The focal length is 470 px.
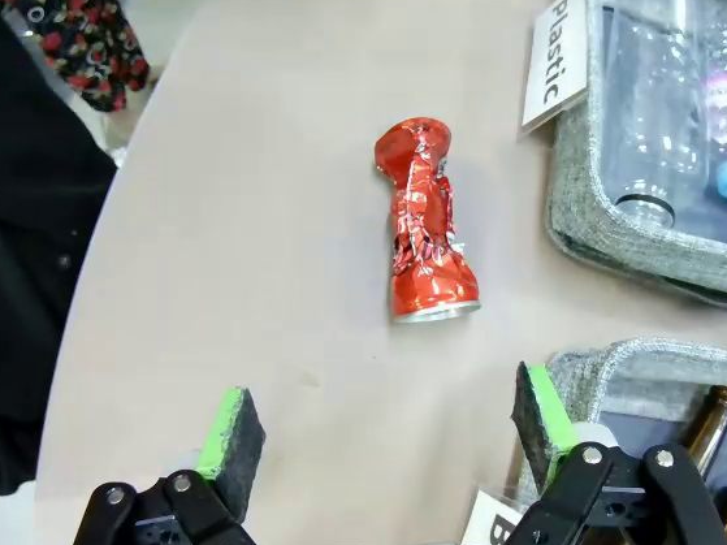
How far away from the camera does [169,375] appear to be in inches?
11.10

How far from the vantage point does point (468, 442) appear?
264 millimetres

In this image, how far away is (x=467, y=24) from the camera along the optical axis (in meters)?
0.305

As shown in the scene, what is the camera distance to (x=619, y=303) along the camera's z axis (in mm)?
270

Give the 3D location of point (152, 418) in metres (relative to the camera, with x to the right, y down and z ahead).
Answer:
(-0.138, 0.096, 0.278)

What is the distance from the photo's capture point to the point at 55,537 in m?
0.269

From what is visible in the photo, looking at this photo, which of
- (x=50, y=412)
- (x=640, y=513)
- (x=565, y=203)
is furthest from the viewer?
(x=50, y=412)

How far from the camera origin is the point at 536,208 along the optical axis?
28.2 centimetres

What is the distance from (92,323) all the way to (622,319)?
35.4 cm

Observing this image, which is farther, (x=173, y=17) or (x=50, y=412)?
(x=173, y=17)

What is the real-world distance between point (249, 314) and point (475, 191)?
16.0cm

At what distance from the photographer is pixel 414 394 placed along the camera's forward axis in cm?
27.1

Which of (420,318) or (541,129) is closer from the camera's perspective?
(420,318)

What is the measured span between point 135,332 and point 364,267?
158 millimetres

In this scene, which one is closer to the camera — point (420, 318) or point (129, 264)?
point (420, 318)

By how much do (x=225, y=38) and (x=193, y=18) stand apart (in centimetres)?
4.2

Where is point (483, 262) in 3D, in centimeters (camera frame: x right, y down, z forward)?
(7.2, -0.6, 28.0)

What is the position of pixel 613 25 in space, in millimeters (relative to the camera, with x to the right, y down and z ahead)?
(192, -189, 291)

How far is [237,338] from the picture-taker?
0.282 metres

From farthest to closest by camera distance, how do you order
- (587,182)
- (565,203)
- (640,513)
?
1. (565,203)
2. (587,182)
3. (640,513)

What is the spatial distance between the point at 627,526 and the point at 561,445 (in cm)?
2.7

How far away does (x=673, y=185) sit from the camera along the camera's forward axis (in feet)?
0.885

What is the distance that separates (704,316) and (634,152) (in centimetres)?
12.3
